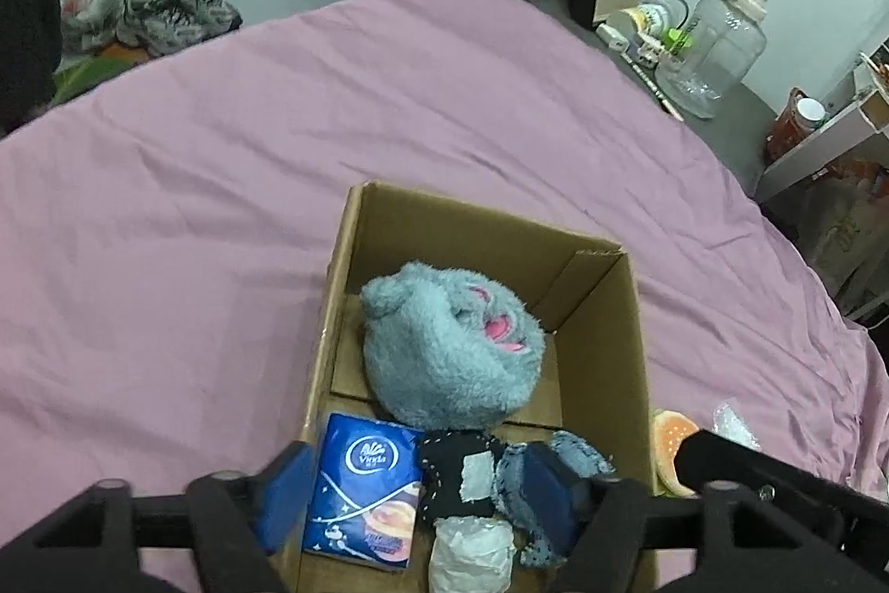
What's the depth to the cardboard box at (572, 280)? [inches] approximately 11.8 in
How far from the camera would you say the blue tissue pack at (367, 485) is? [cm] approximately 24.7 cm
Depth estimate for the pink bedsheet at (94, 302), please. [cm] approximately 28.3 cm
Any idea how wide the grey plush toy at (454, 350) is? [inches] approximately 3.7 in
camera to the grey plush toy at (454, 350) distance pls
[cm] approximately 24.8 cm
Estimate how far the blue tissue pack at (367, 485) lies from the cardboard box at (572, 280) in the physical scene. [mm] approximately 164 mm
